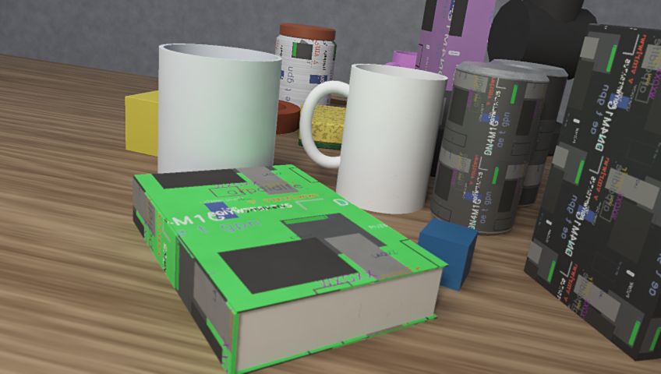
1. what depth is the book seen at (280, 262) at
25.3 cm
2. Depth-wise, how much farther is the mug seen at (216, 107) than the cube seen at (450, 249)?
5.7 cm
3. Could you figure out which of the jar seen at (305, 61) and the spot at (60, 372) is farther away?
the jar seen at (305, 61)
